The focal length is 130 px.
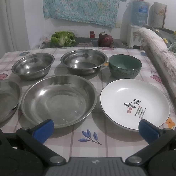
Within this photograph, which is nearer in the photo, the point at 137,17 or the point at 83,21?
the point at 137,17

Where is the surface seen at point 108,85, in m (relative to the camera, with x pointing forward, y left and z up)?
(0.359, -0.056, 0.007)

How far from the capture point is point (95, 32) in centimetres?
208.8

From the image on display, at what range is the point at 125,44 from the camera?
2.067 metres

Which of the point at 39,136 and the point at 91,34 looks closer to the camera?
the point at 39,136

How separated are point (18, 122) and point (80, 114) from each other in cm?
16.0

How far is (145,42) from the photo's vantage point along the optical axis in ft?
2.315

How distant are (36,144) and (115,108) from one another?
0.276m

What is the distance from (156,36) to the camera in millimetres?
671

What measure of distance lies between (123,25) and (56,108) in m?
2.054

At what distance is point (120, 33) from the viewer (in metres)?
2.068

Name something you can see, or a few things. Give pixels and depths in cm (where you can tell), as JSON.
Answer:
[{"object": "white plate", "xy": [134, 103], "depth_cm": 33.4}, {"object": "green bowl", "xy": [125, 68]}]

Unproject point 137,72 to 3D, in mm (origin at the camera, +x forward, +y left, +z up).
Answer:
(397, -156, 48)

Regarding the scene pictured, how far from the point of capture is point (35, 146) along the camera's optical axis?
6.6 centimetres

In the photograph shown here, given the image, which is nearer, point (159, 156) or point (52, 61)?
point (159, 156)

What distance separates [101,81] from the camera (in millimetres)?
430

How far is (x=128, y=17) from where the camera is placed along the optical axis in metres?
1.847

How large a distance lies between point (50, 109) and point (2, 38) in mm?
1677
